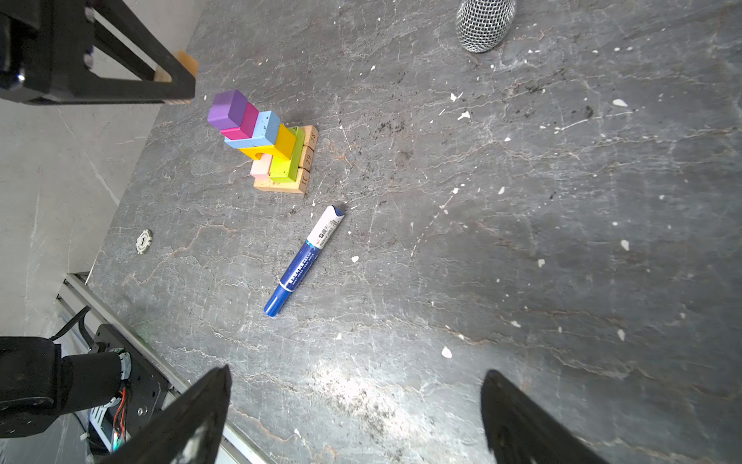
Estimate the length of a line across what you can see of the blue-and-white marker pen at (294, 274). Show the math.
Physical size ~ 13.1 cm
Edge pixels: (268, 316), (338, 206)
Size in pixels = sqrt((338 - 268)**2 + (316 - 206)**2) = 130 px
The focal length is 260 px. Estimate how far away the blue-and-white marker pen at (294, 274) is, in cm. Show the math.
Distance from the camera = focal length * physical size / size in pixels = 260 * 13.1 / 130 = 26.2 cm
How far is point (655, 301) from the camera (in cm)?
16.5
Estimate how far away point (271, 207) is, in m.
0.33
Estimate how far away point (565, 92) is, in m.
0.22
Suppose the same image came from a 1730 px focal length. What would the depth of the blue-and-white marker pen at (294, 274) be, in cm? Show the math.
Distance from the camera = focal length * physical size / size in pixels = 1730 * 13.1 / 130 = 174.3 cm
